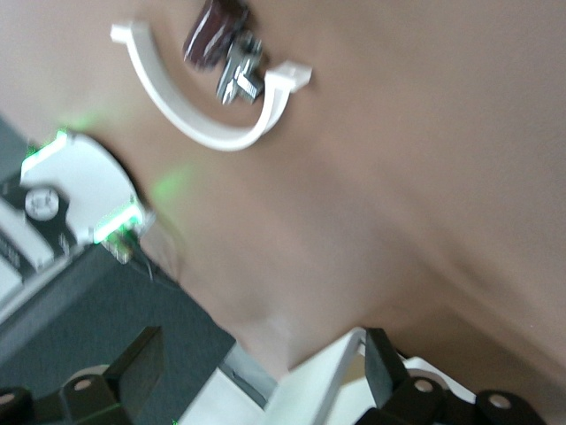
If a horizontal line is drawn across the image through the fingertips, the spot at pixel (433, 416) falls below it.
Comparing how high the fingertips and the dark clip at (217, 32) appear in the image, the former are lower.
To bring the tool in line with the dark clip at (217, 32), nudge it left.
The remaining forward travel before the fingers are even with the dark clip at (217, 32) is 10cm.
